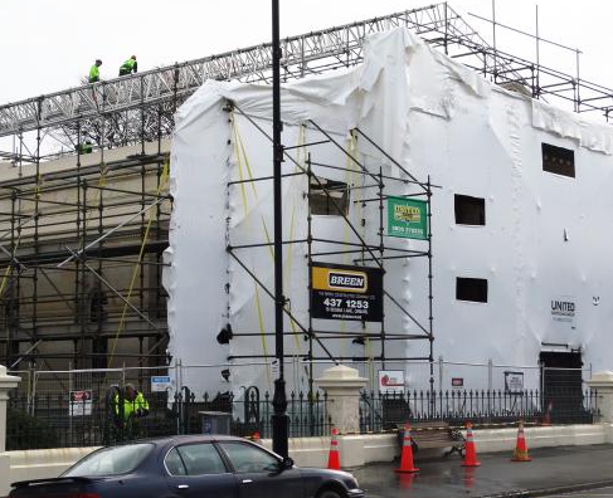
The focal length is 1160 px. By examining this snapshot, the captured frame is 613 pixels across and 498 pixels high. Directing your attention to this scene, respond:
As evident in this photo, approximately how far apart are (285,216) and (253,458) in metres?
15.9

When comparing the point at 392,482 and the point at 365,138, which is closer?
the point at 392,482

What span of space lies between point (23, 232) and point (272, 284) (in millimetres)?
12061

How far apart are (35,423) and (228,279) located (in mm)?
10234

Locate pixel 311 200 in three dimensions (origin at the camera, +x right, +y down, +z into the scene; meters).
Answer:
(0.13, -1.27, 30.29)

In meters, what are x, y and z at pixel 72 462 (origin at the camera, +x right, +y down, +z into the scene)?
(-3.65, 3.33, 18.12)

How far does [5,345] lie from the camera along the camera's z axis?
36.3 m

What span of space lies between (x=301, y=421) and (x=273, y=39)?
309 inches

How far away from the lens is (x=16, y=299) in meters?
32.9

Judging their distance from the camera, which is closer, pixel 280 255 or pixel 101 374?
pixel 280 255

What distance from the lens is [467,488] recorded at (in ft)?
64.3

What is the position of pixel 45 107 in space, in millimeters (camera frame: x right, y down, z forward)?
(-10341, -5621, 45836)

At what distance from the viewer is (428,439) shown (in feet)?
75.5

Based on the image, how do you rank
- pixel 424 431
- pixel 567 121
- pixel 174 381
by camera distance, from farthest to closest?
pixel 567 121 → pixel 174 381 → pixel 424 431

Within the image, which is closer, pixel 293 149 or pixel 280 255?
pixel 280 255

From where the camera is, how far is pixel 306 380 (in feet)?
94.0

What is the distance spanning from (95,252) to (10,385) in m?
16.2

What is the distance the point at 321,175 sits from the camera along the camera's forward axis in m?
30.0

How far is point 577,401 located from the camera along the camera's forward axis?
28.7 meters

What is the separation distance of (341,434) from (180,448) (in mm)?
9088

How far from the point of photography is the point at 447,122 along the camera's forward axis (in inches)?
1225

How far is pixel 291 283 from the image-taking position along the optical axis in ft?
95.4

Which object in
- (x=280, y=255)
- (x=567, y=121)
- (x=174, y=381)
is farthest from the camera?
(x=567, y=121)
